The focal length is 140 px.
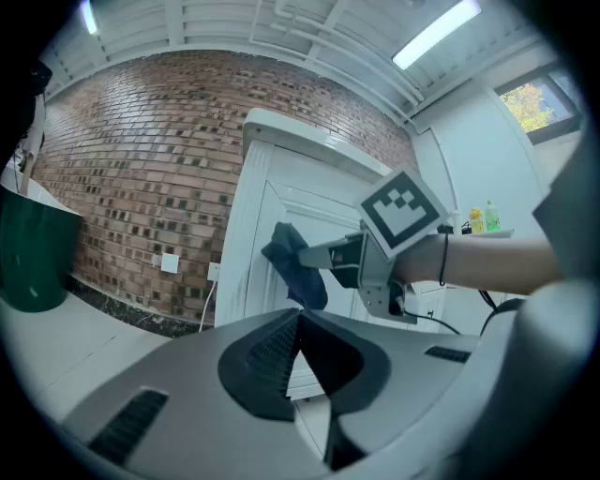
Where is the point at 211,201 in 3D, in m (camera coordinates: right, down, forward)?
(-0.459, -0.191, 0.655)

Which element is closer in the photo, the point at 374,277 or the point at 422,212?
the point at 422,212

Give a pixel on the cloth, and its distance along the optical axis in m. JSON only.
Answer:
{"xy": [294, 266], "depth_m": 0.214}

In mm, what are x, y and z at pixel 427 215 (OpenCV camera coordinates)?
(105, -19, 92)

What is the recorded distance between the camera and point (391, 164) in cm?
125.0

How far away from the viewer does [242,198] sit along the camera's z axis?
0.820 feet

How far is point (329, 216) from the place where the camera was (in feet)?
1.036

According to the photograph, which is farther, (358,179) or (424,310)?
(424,310)

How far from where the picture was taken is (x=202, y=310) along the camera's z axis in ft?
1.930

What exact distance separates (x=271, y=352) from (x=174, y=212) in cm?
83.7

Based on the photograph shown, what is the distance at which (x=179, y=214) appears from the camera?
0.594 m

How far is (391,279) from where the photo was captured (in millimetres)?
129

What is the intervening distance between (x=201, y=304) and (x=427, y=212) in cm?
85.7

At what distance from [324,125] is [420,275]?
130.7 cm

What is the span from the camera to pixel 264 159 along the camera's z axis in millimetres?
271

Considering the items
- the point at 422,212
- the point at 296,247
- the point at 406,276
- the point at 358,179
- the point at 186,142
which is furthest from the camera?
the point at 186,142

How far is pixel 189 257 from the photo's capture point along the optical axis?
0.597 m

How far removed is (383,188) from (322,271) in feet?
0.734
